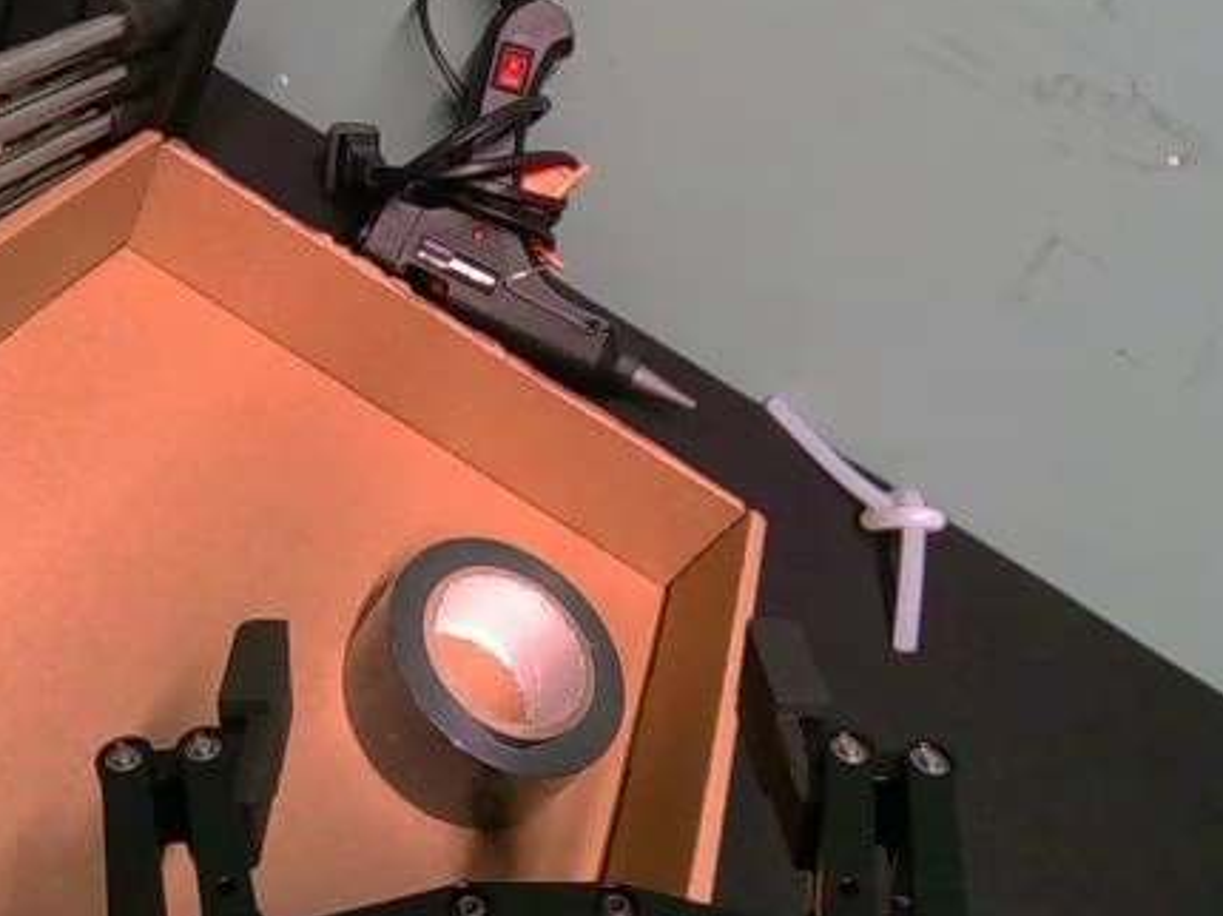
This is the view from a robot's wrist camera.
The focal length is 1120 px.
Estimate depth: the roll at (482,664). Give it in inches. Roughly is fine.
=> It's 11 inches away.
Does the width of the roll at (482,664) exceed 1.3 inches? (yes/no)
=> Yes.
